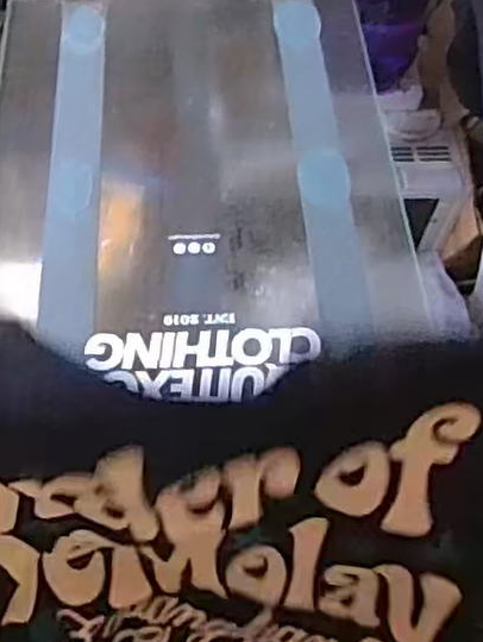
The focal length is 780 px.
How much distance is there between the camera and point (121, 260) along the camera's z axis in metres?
1.175

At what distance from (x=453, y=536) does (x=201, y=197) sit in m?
0.704

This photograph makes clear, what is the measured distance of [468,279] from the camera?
1394 mm

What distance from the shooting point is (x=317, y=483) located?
47.2cm

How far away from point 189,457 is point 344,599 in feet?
0.562

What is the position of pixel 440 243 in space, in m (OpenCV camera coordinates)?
(0.348, -0.142, 1.389)

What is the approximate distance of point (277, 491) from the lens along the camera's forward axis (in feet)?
1.501

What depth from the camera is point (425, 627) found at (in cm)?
54.2

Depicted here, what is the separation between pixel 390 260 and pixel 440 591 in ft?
0.997

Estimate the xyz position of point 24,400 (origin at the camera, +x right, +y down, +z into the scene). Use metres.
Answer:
(-0.104, 0.036, 0.381)

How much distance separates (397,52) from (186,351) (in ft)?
2.889

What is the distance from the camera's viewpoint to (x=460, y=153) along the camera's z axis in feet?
4.360

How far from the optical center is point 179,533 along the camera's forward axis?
487 mm

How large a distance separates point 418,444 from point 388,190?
382 millimetres

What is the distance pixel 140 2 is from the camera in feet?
3.224

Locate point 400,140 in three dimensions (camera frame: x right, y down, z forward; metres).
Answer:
(0.282, -0.322, 1.372)

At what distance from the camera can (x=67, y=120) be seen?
2.573 feet
